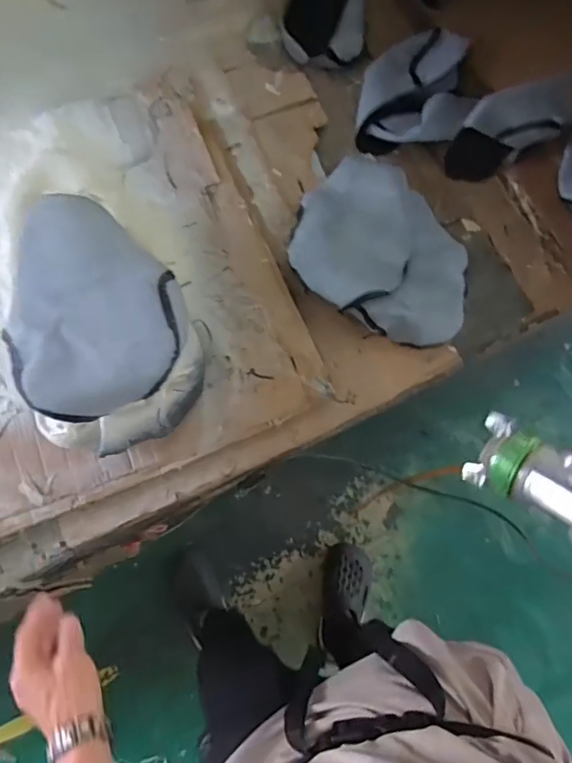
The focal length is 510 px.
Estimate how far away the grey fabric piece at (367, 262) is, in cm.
75.4
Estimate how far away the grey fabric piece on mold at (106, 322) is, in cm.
57.7
